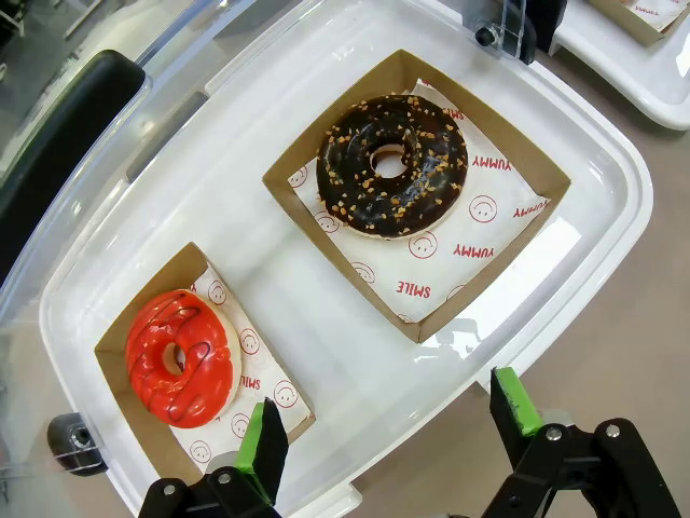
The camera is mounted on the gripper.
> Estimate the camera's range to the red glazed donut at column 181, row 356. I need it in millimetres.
253
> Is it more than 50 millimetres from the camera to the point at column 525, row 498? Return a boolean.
True
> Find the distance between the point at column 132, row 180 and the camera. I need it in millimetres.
292
